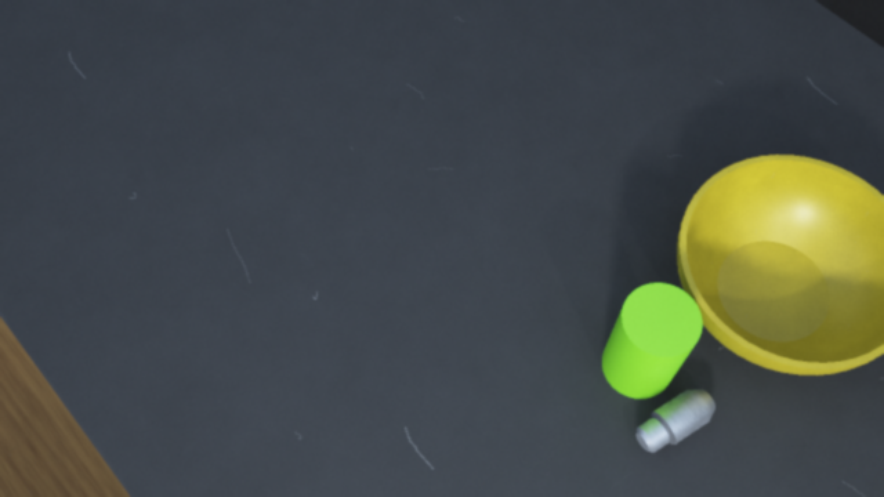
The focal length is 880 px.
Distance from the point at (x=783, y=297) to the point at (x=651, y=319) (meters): 0.119
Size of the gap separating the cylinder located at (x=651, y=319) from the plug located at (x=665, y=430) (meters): 0.008
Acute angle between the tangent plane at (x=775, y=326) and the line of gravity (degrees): 90
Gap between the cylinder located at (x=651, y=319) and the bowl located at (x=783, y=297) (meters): 0.010
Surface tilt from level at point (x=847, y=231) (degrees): 52
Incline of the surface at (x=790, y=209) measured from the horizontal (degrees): 48
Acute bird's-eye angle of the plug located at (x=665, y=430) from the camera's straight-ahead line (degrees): 60
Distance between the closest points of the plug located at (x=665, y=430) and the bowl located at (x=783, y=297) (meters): 0.026
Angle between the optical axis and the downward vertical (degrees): 27
